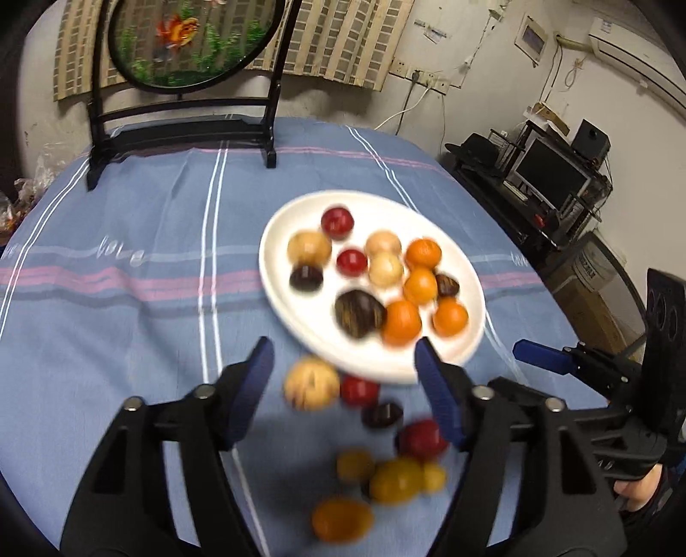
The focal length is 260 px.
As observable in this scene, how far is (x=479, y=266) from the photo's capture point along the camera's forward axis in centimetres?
36.1

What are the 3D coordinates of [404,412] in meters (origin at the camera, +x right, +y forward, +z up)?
(0.054, 0.198, -0.121)

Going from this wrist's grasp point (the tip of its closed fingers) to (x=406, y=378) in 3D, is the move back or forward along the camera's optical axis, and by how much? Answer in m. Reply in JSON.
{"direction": "forward", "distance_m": 0.058}

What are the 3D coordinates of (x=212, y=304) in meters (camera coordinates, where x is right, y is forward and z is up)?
(-0.120, 0.220, -0.030)

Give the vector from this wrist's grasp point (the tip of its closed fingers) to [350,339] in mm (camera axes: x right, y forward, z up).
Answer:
(8, 100, -25)

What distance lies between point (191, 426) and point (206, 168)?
416mm

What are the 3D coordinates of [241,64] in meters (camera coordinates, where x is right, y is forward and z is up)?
(-0.167, 0.313, 0.345)

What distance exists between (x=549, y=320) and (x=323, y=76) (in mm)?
1061

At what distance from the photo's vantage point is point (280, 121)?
0.559 meters

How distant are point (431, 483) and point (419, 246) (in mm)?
247

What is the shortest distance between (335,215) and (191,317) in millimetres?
187

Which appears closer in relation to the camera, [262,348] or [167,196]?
[262,348]

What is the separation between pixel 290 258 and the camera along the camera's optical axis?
0.855ft

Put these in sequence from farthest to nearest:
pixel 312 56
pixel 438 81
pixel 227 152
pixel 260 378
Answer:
pixel 438 81, pixel 312 56, pixel 227 152, pixel 260 378

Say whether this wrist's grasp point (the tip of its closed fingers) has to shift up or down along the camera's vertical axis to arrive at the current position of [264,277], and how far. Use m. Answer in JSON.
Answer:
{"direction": "up", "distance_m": 0.030}

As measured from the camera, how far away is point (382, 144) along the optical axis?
583mm

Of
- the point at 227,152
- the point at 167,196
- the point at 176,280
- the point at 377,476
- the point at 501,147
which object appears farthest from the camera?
the point at 501,147

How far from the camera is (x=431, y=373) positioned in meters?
0.094

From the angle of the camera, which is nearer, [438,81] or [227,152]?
[227,152]

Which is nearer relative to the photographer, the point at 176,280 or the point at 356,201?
the point at 176,280

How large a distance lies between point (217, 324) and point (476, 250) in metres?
0.380

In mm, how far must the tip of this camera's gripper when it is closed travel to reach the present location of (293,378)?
72

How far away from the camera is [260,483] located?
0.132 m

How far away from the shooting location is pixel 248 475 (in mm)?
133

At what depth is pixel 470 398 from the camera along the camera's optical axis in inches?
2.81

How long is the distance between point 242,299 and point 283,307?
2.14 inches

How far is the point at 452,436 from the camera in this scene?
0.064m
